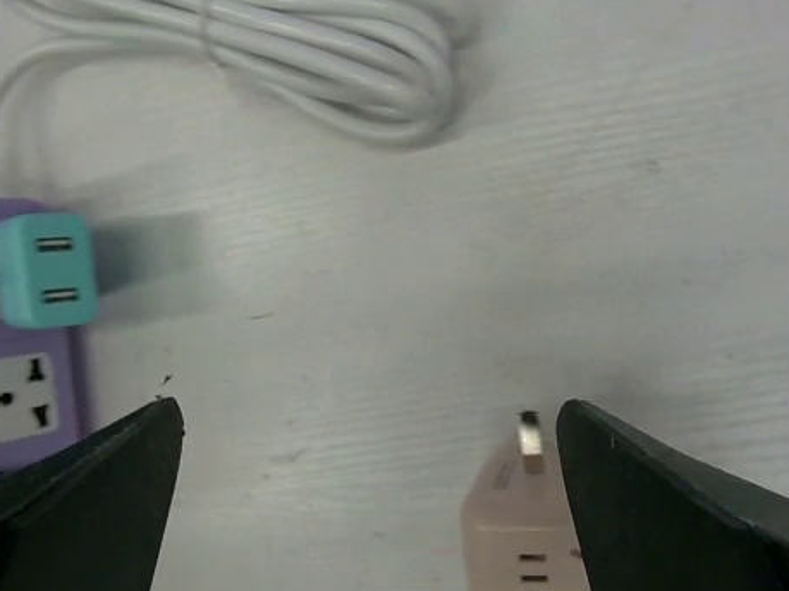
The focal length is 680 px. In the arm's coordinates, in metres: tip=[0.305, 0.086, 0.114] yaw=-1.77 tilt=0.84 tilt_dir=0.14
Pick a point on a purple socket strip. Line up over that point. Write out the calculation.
Purple socket strip: pixel (0, 377)
Spot straight below the gripper: (469, 358)
Error right in the picture ≈ -0.177 m
Error up in the picture ≈ -0.010 m
Picture right, in the arm's axes = (cos(yaw), sin(yaw)) = (cos(-1.77), sin(-1.77)) = (-0.198, -0.980)
Picture up, in the arm's axes = (-sin(yaw), cos(yaw)) = (0.980, -0.198)
Move = error right · picture right + error up · picture up = -0.177 · (-0.198, -0.980) + (-0.010) · (0.980, -0.198) = (0.025, 0.175) m
Target = tip + move = (0.305, 0.086) + (0.025, 0.175) = (0.330, 0.261) m
Length of the move = √(0.025² + 0.175²) = 0.177 m
Lined up to begin with (within 0.02 m)? 0.177 ≥ 0.02, so no
